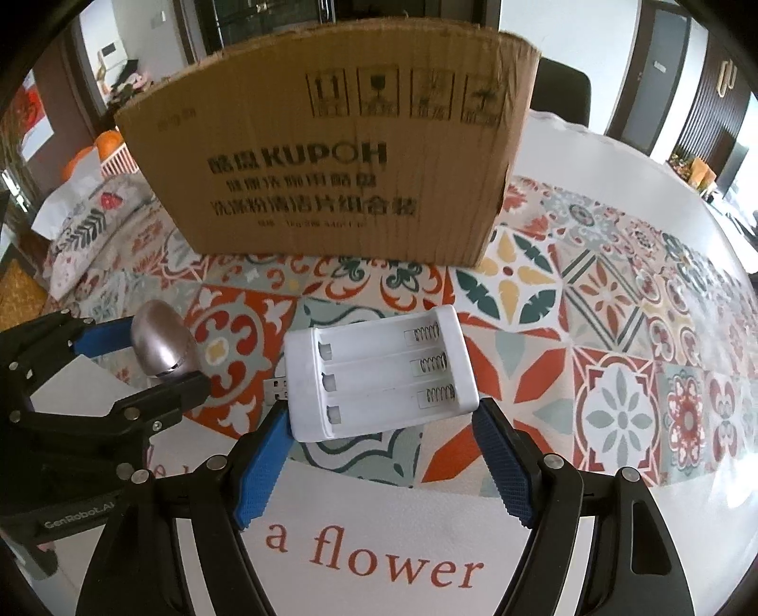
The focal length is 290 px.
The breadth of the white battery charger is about 46 millimetres.
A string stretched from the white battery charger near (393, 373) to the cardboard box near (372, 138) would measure 104 millimetres.
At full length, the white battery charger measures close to 72 millimetres.
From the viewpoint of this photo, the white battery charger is 116 millimetres away.
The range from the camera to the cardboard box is 113 millimetres.
